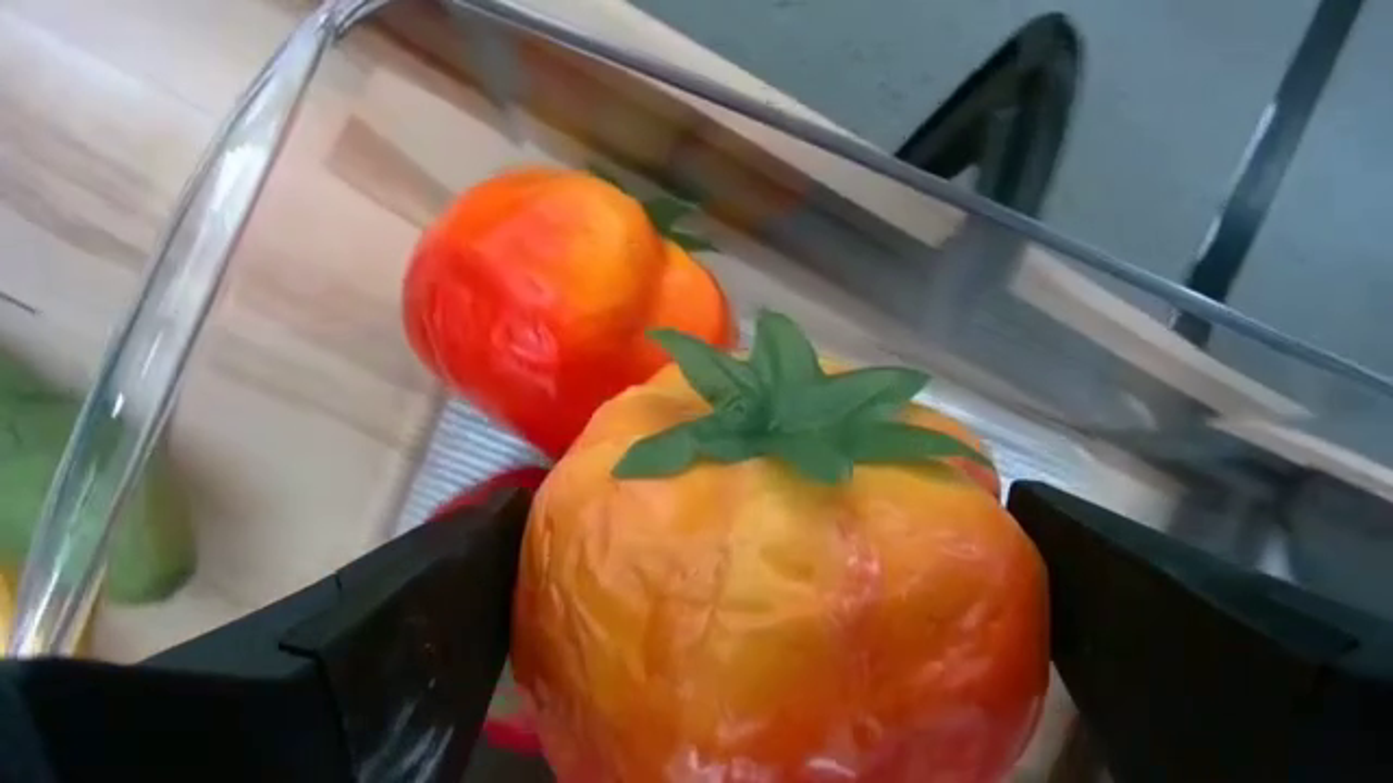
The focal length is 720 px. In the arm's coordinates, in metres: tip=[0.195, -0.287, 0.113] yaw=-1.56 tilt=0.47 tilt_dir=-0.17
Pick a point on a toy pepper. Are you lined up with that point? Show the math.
Toy pepper: pixel (778, 570)
Spot straight below the gripper: (774, 517)
Offset right in the image: about -0.006 m
Offset up in the image: about -0.004 m
Image right, in the arm's axes = (cos(yaw), sin(yaw)) = (cos(-1.56), sin(-1.56)) = (0.011, -1.000)
Image up, in the arm's axes = (-sin(yaw), cos(yaw)) = (1.000, 0.011)
Move = offset right * image right + offset up * image up = -0.006 * (0.011, -1.000) + (-0.004) * (1.000, 0.011) = (-0.004, 0.006) m
Goal = tip + move = (0.195, -0.287) + (-0.004, 0.006) = (0.191, -0.281) m
Length of the move = sqrt((-0.004)^2 + 0.006^2) = 0.007 m
Lined up (within 0.02 m)? 0.007 < 0.02, so yes
